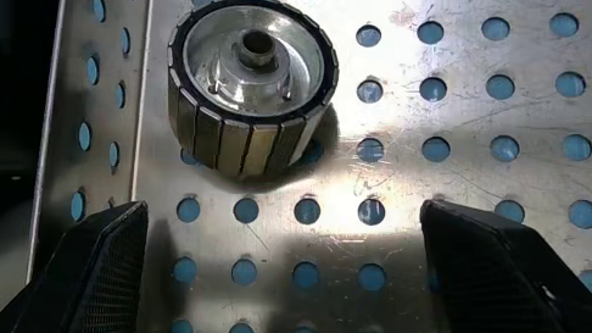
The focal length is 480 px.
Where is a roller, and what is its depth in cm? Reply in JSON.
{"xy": [252, 82], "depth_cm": 10.2}
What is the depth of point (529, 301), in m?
0.067
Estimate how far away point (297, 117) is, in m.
0.101
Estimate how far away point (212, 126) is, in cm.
10.0
